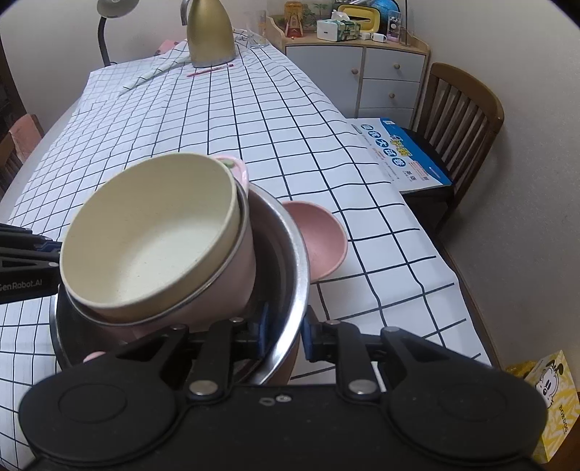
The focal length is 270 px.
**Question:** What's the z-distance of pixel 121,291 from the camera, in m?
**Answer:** Around 0.14 m

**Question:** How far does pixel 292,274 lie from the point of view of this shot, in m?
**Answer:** Around 0.13 m

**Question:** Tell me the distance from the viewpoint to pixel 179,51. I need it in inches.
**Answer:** Around 28 in

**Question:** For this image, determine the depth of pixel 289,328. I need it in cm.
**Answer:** Around 11 cm

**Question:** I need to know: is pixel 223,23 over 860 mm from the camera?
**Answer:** Nope

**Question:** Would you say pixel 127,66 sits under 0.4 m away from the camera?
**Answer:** Nope

